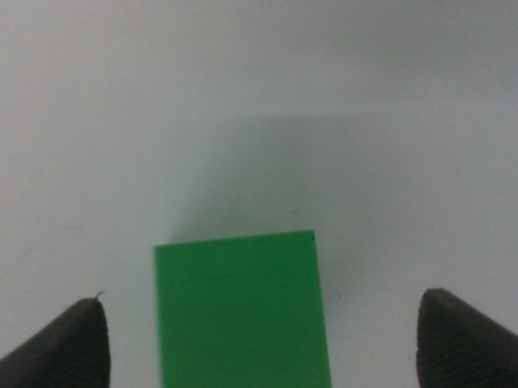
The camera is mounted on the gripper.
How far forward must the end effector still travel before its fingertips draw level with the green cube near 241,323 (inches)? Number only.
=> 0.9
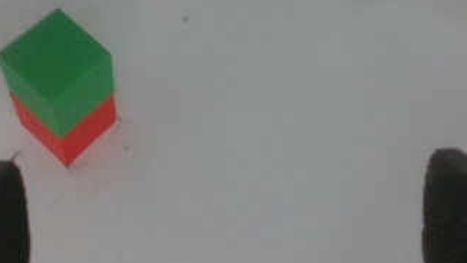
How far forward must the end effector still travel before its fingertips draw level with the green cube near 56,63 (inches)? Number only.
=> 10.7
